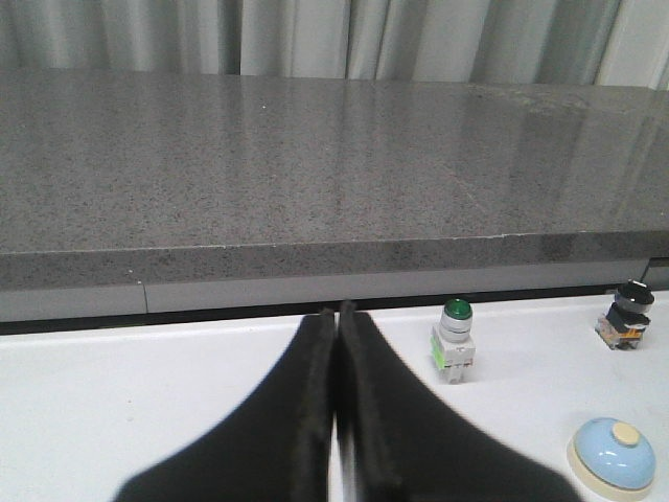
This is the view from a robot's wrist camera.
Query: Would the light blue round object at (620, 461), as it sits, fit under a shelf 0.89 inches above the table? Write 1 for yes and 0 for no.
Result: 0
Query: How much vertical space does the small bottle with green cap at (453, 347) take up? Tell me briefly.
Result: It's 3.1 inches tall.
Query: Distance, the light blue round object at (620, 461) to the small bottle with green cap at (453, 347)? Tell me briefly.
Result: roughly 5.9 inches
